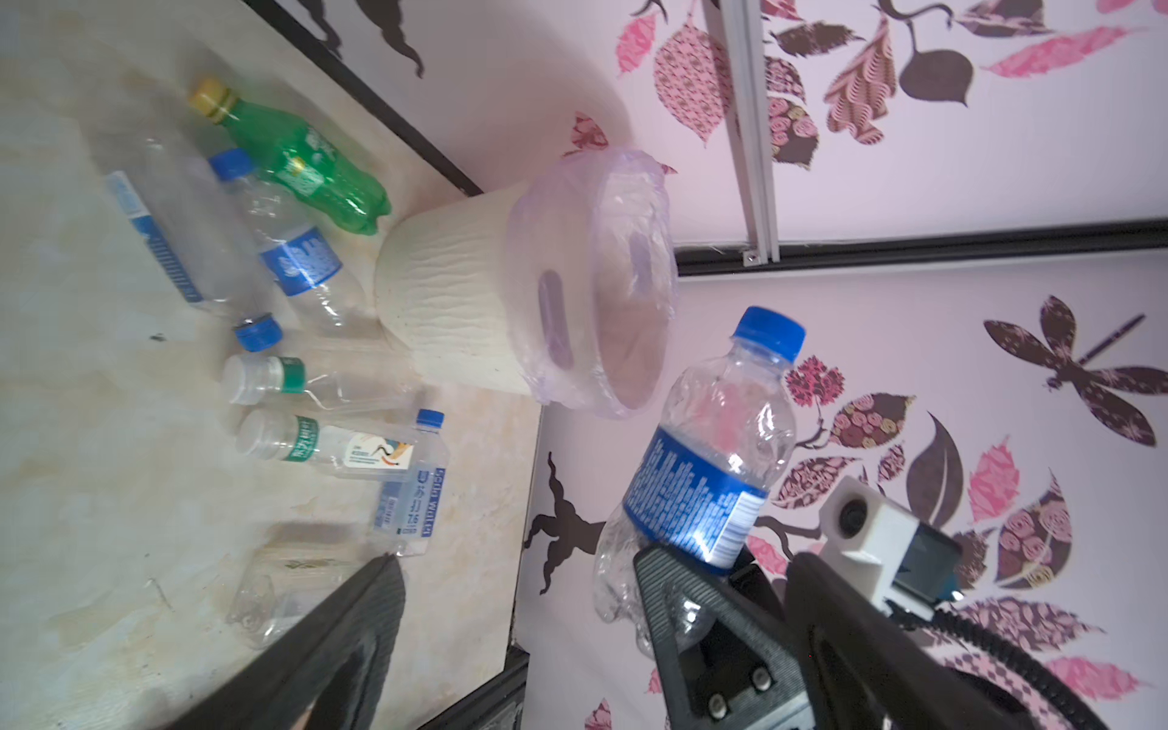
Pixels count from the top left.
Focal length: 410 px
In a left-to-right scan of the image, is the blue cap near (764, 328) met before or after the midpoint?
After.
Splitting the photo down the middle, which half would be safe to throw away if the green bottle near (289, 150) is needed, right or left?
Right.
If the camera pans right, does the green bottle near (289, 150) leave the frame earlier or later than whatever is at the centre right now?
Earlier.
